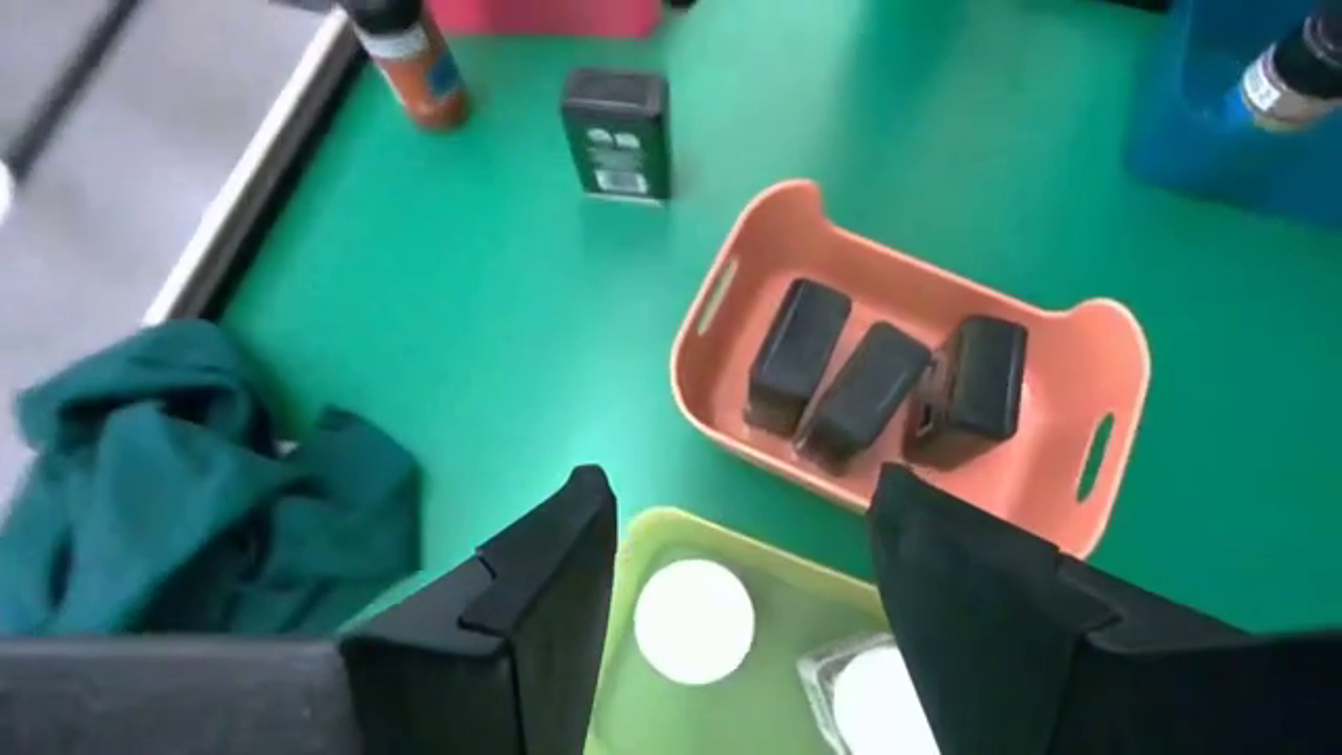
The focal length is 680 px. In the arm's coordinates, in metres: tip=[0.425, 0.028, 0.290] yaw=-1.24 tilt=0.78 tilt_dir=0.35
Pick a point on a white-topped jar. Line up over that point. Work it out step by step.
White-topped jar: at (697, 621)
Spot straight below the gripper: (712, 616)
Offset right in the image ≈ -0.006 m
Offset up in the image ≈ -0.002 m
Image right, in the arm's axes = (cos(yaw), sin(yaw)) = (cos(-1.24), sin(-1.24)) = (0.325, -0.946)
Image up, in the arm's axes = (-sin(yaw), cos(yaw)) = (0.946, 0.325)
Move = offset right × image right + offset up × image up = -0.006 × (0.325, -0.946) + (-0.002) × (0.946, 0.325) = (-0.004, 0.005) m
Goal = tip + move = (0.425, 0.028) + (-0.004, 0.005) = (0.421, 0.033) m
Distance to move = √((-0.004)² + 0.005²) = 0.006 m
Lined up already (within 0.02 m)? 0.006 < 0.02, so yes
